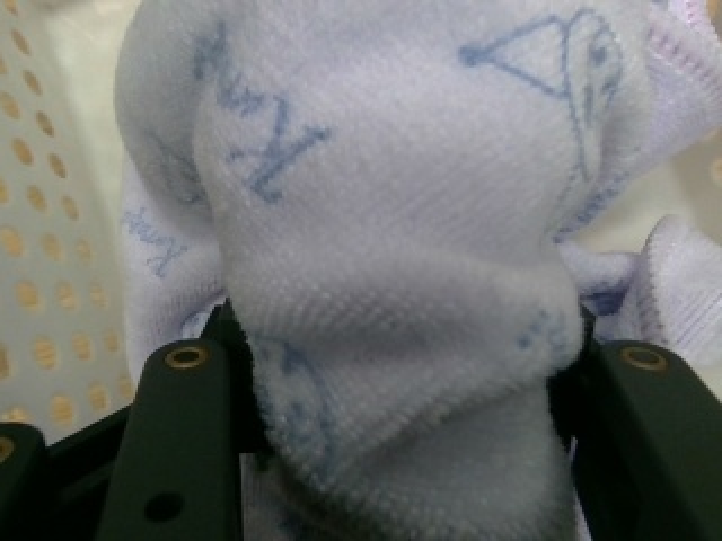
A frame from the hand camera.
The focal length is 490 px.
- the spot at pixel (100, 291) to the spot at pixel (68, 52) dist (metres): 0.095
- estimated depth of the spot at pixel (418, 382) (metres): 0.065
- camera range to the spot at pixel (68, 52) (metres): 0.176
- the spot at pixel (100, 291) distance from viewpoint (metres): 0.154
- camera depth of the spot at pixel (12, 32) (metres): 0.153
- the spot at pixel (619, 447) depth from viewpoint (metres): 0.066
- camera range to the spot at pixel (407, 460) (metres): 0.067
